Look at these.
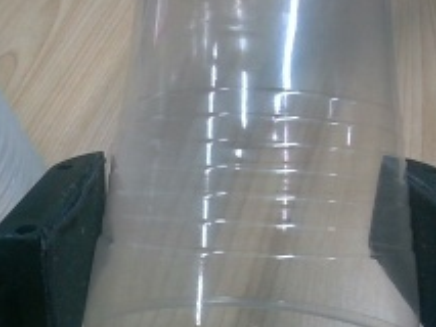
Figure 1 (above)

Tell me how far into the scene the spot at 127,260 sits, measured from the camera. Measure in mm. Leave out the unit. 80
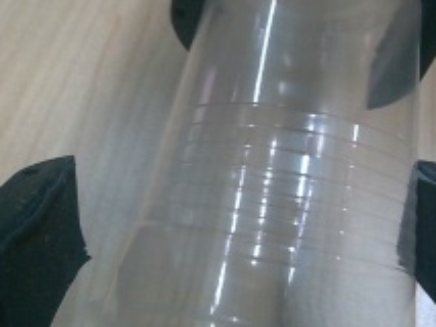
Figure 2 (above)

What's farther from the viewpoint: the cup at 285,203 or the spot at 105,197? spot at 105,197
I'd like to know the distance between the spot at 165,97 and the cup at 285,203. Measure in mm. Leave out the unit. 125
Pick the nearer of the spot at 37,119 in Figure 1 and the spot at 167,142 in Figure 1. spot at 167,142 in Figure 1
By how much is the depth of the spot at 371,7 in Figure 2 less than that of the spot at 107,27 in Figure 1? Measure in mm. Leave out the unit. 150
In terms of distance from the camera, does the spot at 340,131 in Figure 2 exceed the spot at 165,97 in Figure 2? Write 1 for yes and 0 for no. 0
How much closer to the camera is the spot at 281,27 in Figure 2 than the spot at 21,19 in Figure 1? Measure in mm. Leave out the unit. 159
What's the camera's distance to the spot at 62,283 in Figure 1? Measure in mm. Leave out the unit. 74
